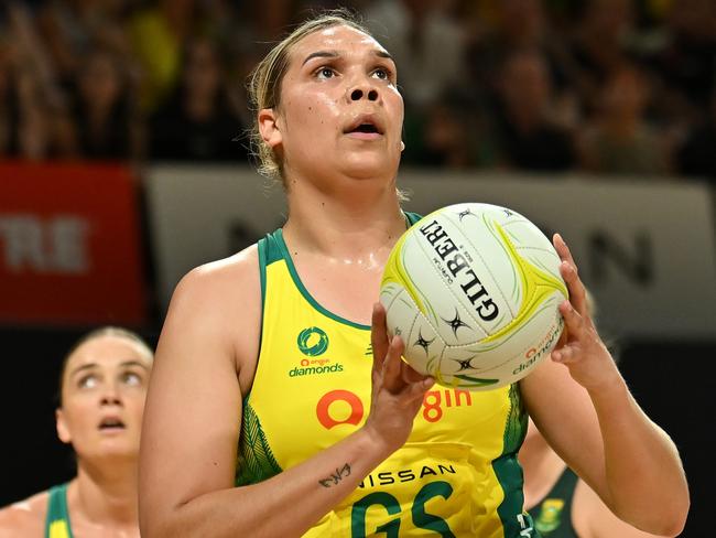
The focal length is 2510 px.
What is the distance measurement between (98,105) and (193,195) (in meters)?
0.60

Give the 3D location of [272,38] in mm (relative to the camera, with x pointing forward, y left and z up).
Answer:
(13008, 442, 1194)

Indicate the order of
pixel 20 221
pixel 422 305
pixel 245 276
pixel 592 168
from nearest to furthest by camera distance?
1. pixel 422 305
2. pixel 245 276
3. pixel 20 221
4. pixel 592 168

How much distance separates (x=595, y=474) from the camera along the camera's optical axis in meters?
4.85

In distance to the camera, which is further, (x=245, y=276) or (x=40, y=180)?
(x=40, y=180)

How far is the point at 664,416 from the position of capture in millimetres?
11422

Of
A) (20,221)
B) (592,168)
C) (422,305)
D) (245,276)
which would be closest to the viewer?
(422,305)

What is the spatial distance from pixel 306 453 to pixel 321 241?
67 cm

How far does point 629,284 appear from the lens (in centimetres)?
1243

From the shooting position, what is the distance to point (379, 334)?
423cm

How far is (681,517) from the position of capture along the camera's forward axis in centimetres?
474

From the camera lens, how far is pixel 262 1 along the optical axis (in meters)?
13.5

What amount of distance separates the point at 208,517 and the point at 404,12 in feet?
33.1

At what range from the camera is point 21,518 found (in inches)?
301

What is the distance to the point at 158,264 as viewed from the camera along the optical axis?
1105cm

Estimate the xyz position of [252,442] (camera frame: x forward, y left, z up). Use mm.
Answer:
(4836, 202, -334)

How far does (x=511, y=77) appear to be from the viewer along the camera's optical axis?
1362cm

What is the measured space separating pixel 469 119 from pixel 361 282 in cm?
821

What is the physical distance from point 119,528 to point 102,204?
311 cm

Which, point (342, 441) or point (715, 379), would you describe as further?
point (715, 379)

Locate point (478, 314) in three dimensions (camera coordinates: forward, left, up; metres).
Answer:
(4.19, -0.20, -0.08)

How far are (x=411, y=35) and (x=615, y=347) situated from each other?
4454 mm

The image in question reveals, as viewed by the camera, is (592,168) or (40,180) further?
(592,168)
